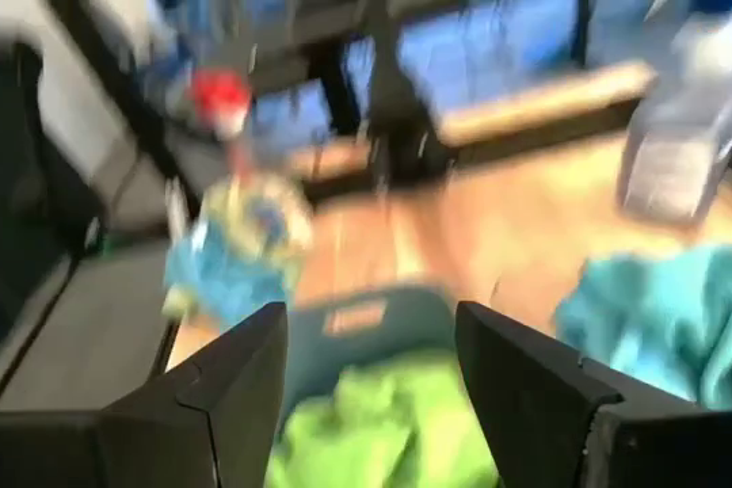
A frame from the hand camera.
Operator: Would a move to the left bring the gripper in line with the turquoise towel at (660, 317)? Return a boolean.
Robot: False
Operator: How far must the end effector move forward until its tips are level with the turquoise towel at (660, 317)? Reply in plain English.
Robot: Looks like 16.7 cm.
